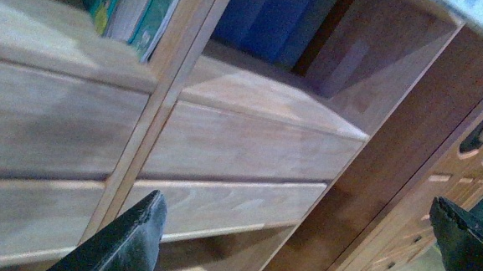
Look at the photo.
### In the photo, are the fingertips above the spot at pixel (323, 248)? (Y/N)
Y

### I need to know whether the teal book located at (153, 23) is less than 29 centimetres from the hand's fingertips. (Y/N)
N

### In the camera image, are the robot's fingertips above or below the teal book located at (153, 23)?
below

